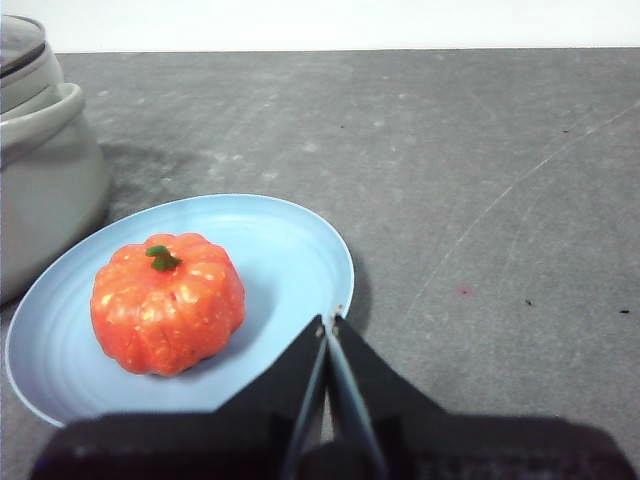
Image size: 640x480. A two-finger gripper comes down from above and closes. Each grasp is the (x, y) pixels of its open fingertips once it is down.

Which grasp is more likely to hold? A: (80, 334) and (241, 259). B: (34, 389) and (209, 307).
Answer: A

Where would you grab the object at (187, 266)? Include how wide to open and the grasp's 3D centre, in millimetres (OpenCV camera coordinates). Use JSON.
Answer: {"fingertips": [[80, 333], [245, 265]], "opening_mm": 90, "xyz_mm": [-87, 32, 245]}

